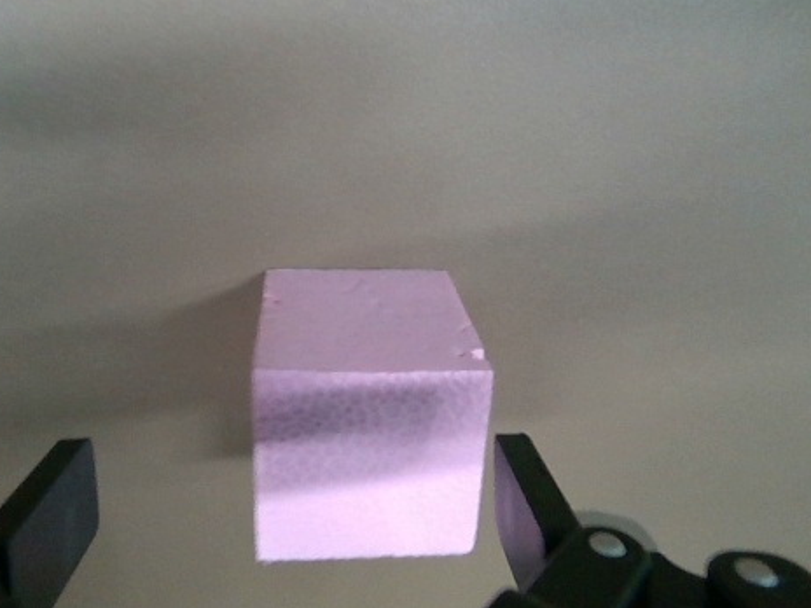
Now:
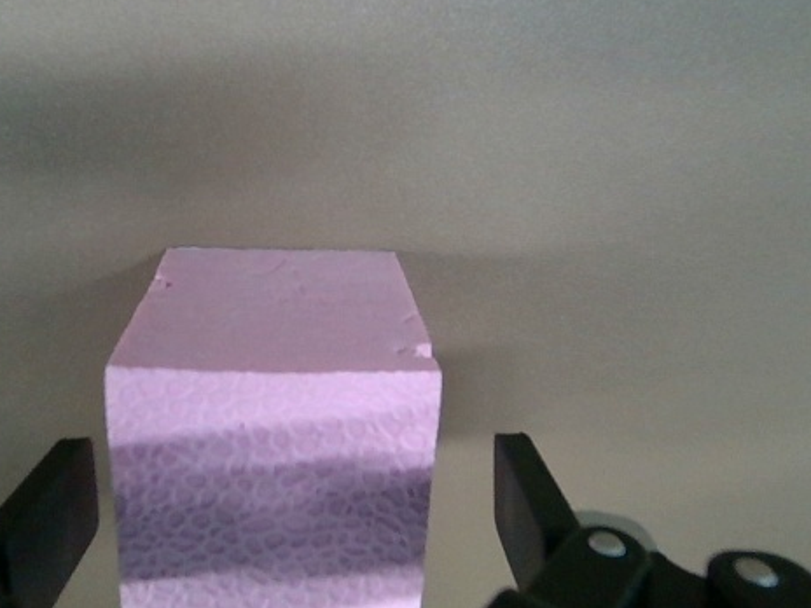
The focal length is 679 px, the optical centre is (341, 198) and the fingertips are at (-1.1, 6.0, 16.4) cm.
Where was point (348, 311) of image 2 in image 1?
[418, 323]
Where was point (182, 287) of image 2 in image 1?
[288, 304]
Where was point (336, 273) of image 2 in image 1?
[403, 290]
